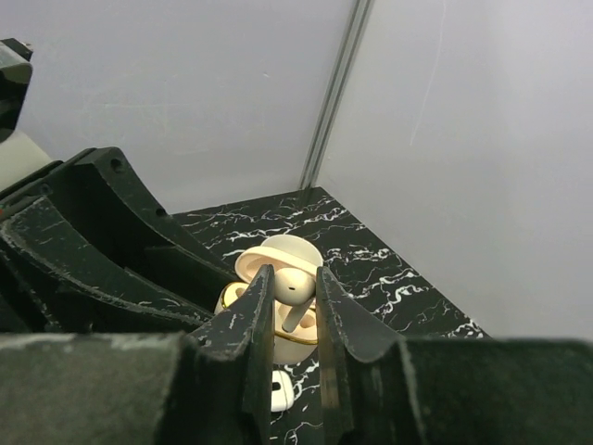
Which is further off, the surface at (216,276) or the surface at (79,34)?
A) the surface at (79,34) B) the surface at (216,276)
A)
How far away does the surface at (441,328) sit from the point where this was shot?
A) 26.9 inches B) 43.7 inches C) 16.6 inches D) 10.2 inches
A)
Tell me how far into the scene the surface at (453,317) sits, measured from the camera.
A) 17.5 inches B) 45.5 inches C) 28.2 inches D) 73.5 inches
C)
